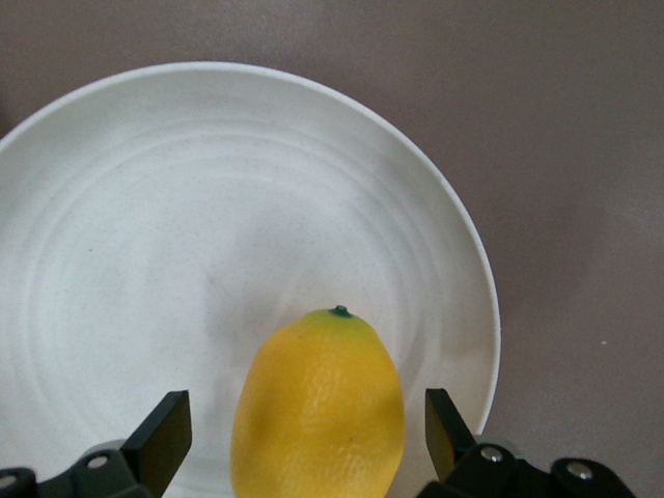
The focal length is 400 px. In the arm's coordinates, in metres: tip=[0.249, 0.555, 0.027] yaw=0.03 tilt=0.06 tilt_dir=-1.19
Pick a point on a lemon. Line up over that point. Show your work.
Lemon: pixel (319, 430)
Going straight down, the gripper lands at: (308, 396)
Error right in the picture ≈ 0.005 m
Error up in the picture ≈ 0.011 m, ignoring height (the point only appears below the landing spot because of the viewpoint)
Picture right, in the arm's axes = (cos(yaw), sin(yaw)) = (cos(0.03), sin(0.03)) = (1.000, 0.030)
Picture up, in the arm's axes = (-sin(yaw), cos(yaw)) = (-0.030, 1.000)
Move = error right × picture right + error up × picture up = 0.005 × (1.000, 0.030) + 0.011 × (-0.030, 1.000) = (0.005, 0.011) m
Goal = tip + move = (0.249, 0.555) + (0.005, 0.011) = (0.254, 0.566) m
Distance to move = √(0.005² + 0.011²) = 0.012 m
Already lined up (within 0.02 m)? 0.012 < 0.02, so yes
